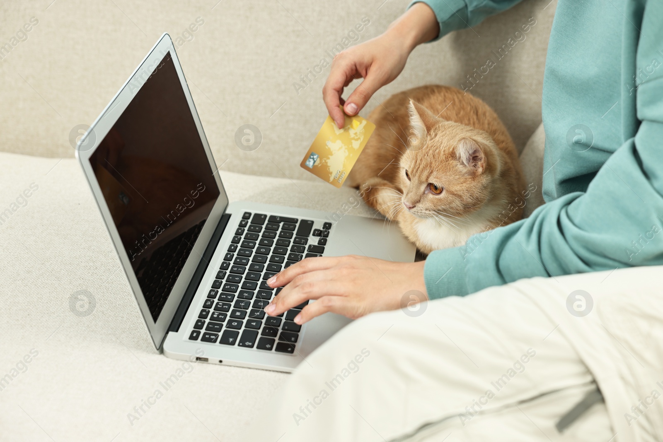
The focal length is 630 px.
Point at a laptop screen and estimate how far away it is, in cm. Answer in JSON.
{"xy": [157, 182], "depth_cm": 63.2}
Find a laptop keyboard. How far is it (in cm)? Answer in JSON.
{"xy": [251, 286], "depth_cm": 66.7}
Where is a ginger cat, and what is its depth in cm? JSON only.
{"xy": [440, 167], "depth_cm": 72.3}
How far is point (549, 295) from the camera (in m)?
0.494
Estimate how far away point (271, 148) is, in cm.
92.1
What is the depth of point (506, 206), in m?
0.735
